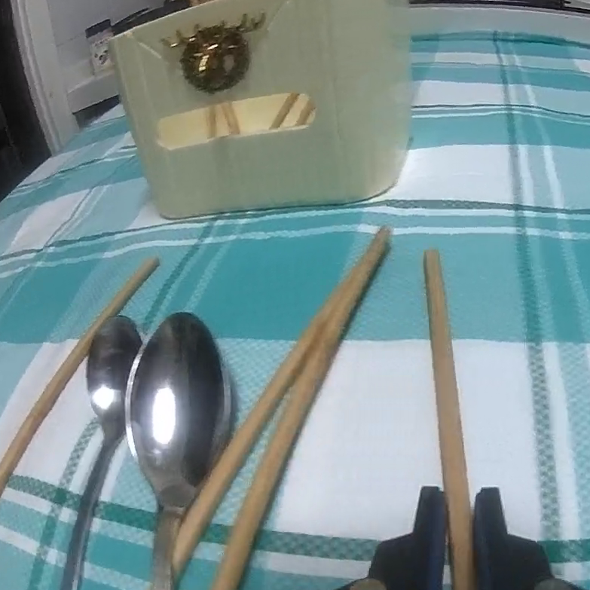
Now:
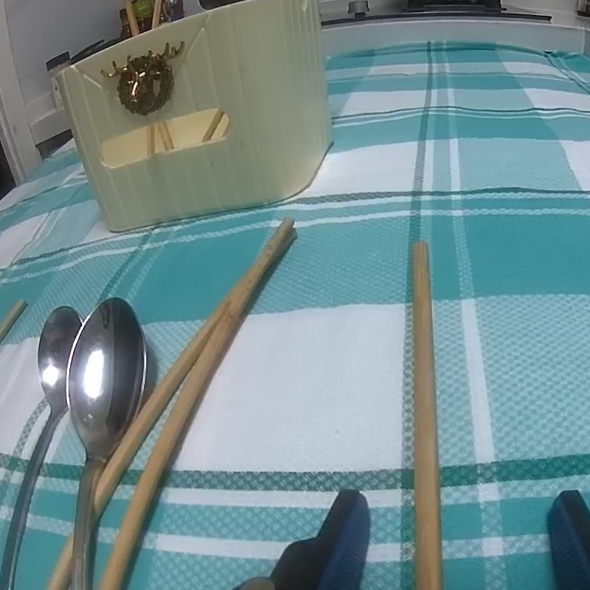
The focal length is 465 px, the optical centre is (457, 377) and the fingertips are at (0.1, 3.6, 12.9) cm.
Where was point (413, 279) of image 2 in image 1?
[532, 313]
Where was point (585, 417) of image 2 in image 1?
out of view
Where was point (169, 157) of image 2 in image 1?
[238, 142]
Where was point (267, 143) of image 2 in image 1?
[354, 134]
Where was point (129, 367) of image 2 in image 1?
[207, 403]
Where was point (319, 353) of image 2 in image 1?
[435, 396]
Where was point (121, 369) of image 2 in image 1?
[198, 405]
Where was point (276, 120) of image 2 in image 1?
[366, 110]
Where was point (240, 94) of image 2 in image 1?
[329, 77]
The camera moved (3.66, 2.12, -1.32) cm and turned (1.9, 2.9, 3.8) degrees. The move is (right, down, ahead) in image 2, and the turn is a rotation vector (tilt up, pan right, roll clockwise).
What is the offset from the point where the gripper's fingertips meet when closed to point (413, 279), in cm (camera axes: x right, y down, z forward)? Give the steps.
Same point in image 1: (532, 313)
Lens distortion: small
Corrected for the turn = (532, 313) rotated by (-1.9, -2.9, -3.8) degrees = (504, 325)
Shift in x = 504 - 413 = 91 px
Pixels from centre = 504 - 457 = 47 px
Depth = (focal length * move right - pixels from centre * move ahead) / shift = (465 * 3.66 - 47 * (-1.32)) / 91 = (1701.9 - (-62.04)) / 91 = 1763.94 / 91 = 19.4 cm
Right of the camera ≈ -1.9 cm
Down from the camera ≈ -4.2 cm
Offset = (right, down, depth) - fingertips = (-1.9, -4.2, 19.4) - (0.1, 3.6, 12.9) = (-2.0, -7.8, 6.5) cm
Would closing now pinch that exact spot? no
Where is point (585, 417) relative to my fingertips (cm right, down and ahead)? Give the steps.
Same point in image 1: out of view, so can't triangulate
Depth by eye ≈ 14.5 cm
Right of the camera = (x - centre x) * depth / focal length = (585 - 457) * 14.5 / 465 = 4.0 cm
Down from the camera = (y - centre y) * depth / focal length = (417 - 377) * 14.5 / 465 = 1.2 cm
Offset = (right, down, depth) - fingertips = (4.0, 1.2, 14.5) - (0.1, 3.6, 12.9) = (3.9, -2.4, 1.6) cm
Would closing now pinch that exact spot? no
